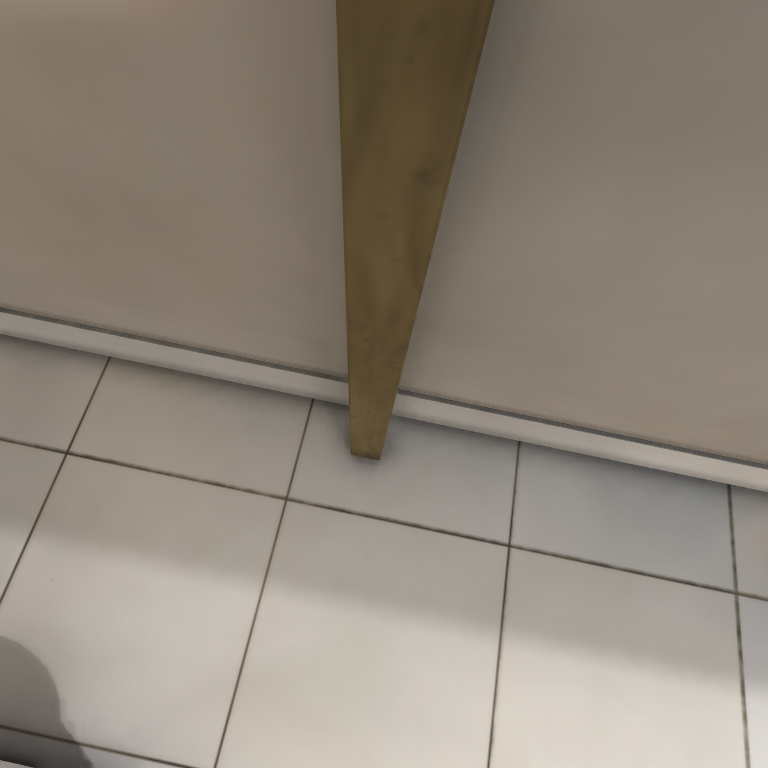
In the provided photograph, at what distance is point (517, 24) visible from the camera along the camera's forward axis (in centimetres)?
19.2

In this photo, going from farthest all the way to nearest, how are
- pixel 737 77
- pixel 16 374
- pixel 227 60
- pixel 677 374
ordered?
pixel 16 374, pixel 677 374, pixel 227 60, pixel 737 77

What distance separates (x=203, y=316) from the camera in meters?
0.510

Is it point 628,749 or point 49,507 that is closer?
point 628,749

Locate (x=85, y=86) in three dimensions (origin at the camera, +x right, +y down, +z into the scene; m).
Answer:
(-0.165, -0.164, 0.262)

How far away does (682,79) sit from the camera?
0.199 m

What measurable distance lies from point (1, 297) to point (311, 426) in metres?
0.406

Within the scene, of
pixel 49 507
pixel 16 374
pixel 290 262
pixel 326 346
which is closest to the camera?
pixel 290 262

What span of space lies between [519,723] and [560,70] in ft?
2.099

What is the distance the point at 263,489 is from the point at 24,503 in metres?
0.301

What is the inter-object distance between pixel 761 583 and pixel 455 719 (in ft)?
1.441

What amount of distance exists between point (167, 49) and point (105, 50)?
1.40 inches

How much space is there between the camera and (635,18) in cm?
18.2

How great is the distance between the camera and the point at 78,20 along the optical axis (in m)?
0.227

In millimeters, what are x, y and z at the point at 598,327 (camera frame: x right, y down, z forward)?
(173, -45, 382)

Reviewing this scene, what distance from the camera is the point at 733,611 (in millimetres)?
610

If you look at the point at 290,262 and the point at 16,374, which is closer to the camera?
the point at 290,262

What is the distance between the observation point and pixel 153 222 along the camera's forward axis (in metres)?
0.368

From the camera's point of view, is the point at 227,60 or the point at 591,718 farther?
the point at 591,718

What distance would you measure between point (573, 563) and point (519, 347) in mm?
346

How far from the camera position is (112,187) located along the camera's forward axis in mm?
338

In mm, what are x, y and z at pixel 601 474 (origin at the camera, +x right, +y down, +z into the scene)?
(304, 127, 664)

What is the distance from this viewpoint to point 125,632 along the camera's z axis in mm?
562
